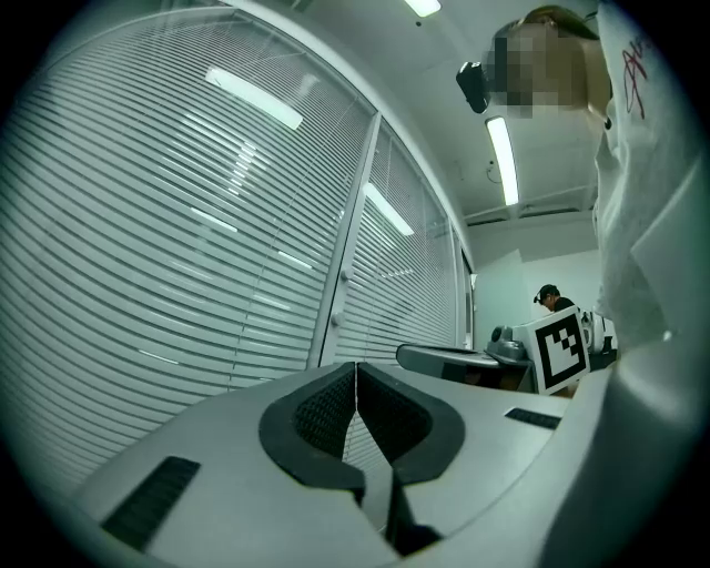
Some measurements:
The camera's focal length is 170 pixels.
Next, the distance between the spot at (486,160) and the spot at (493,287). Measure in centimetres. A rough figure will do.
Roughly 208 centimetres in a straight line.
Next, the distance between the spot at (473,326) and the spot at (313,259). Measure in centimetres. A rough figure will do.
Roughly 273 centimetres in a straight line.
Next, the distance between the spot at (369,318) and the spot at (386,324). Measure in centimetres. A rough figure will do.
Roughly 9 centimetres in a straight line.
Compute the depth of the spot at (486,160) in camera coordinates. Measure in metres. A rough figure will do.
About 1.88 metres.
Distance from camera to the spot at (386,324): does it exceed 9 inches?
yes
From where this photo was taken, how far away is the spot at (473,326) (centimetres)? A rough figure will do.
221 centimetres from the camera.
